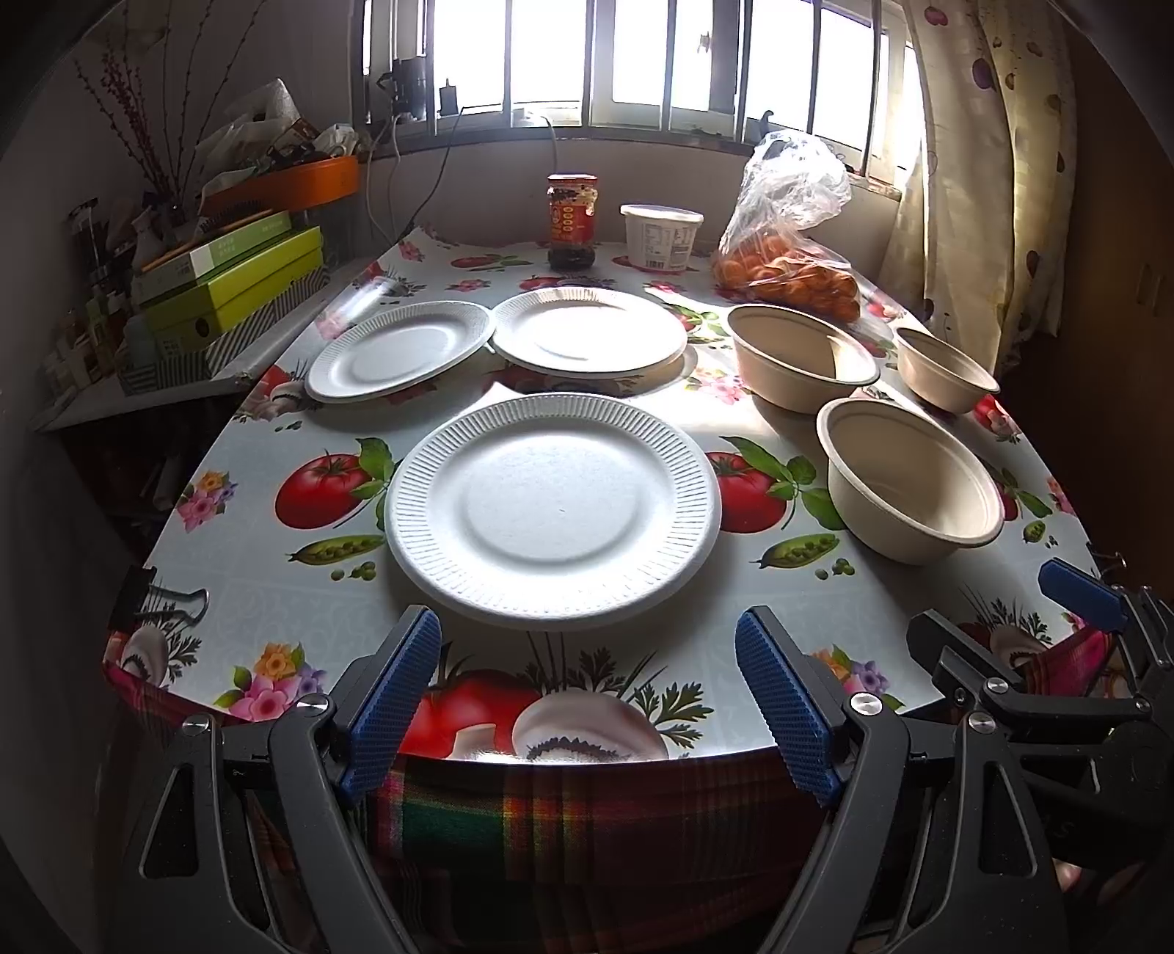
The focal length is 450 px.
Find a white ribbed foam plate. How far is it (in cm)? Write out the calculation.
Position in the image: (540, 511)
Endpoints: (388, 511), (719, 511)
Span in the image = 719 - 388 = 331 px
True span ≈ 16.9 cm
Depth = focal length · true span / span in the image = 450 · 16.9 / 331 = 23.0 cm
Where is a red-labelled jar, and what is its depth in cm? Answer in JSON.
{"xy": [572, 197], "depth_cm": 49.7}
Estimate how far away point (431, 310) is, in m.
0.41
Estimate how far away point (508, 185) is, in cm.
66.4
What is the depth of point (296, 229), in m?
0.52
